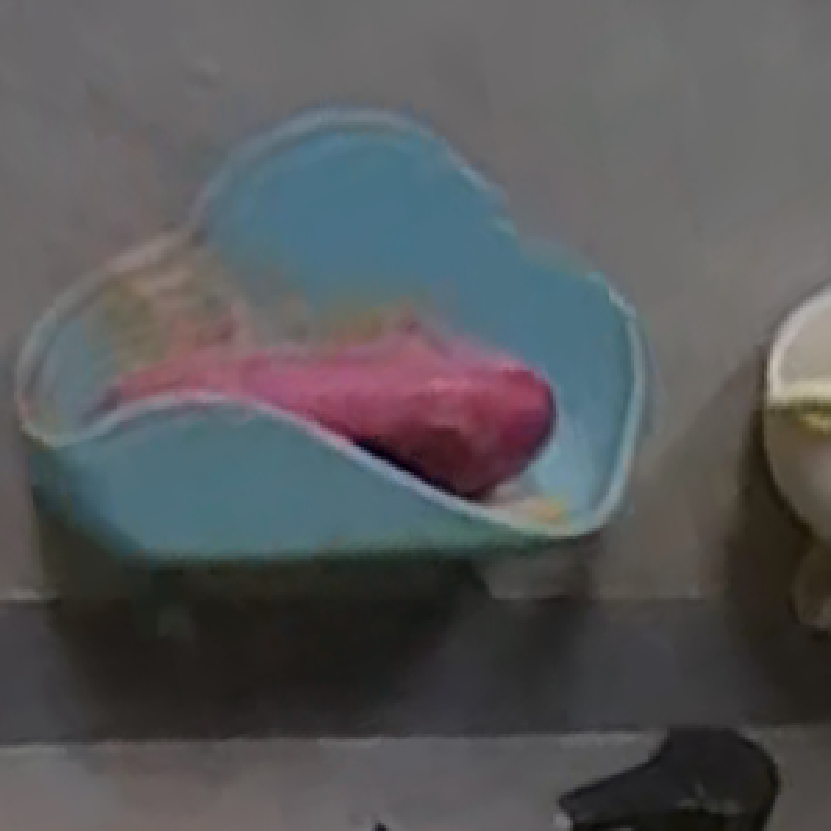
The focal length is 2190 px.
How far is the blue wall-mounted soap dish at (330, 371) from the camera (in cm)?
42.0
